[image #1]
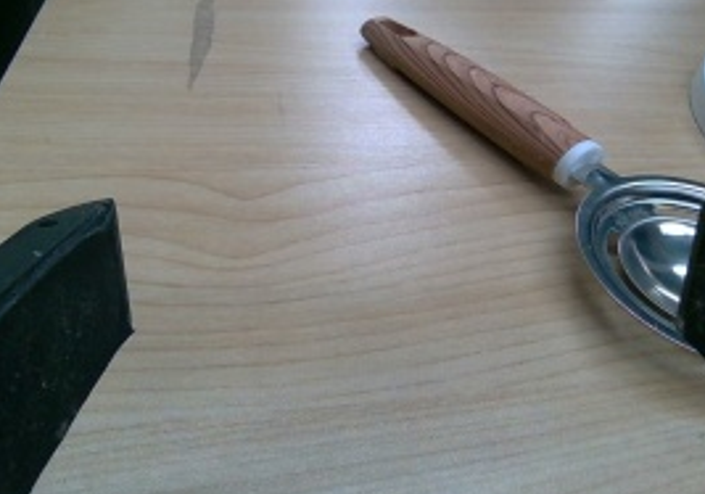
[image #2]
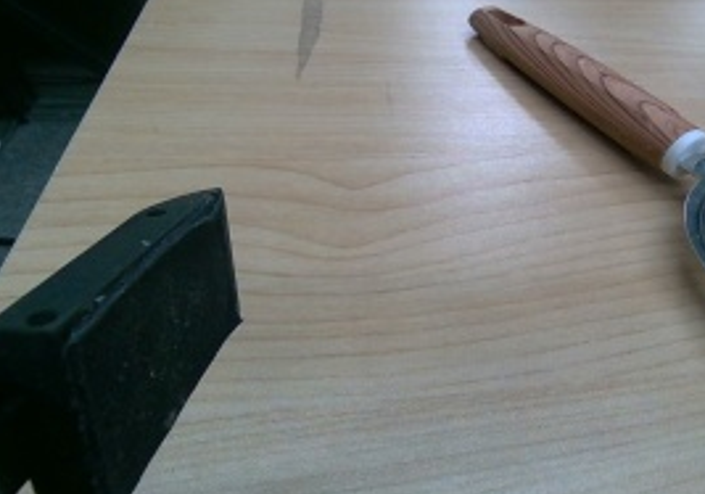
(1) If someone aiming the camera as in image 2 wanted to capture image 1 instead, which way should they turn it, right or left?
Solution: right
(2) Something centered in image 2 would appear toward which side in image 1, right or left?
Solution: left
